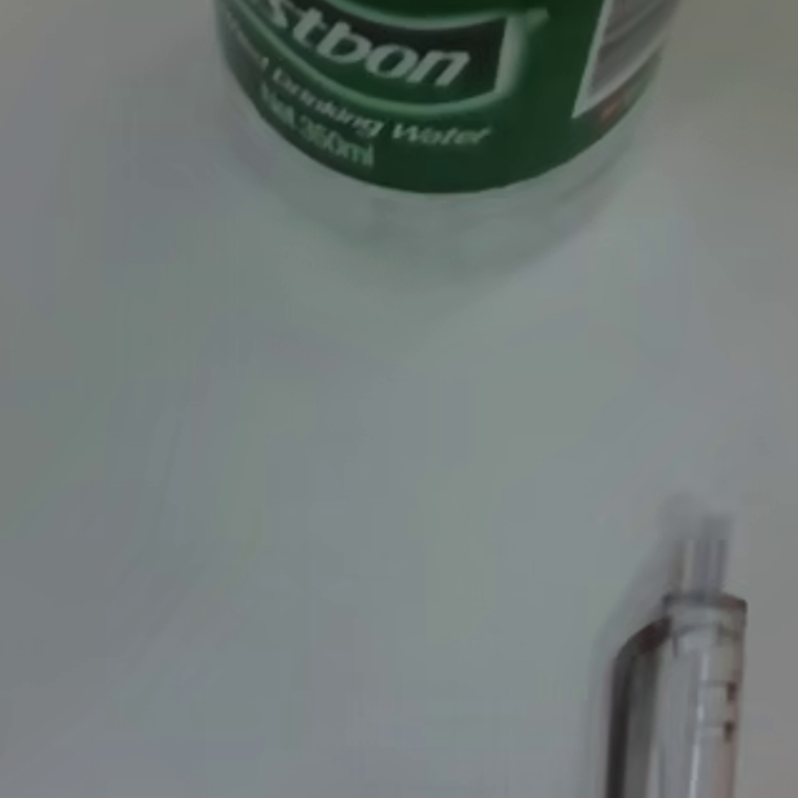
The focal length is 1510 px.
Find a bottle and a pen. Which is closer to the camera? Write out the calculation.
Bottle: pixel (442, 58), depth ≈ 16.7 cm
Pen: pixel (676, 673), depth ≈ 20.3 cm
Compare the depths: 16.7 < 20.3
Closer to the camera: bottle
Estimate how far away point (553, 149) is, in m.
0.190
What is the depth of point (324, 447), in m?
0.214
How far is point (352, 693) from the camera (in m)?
0.204
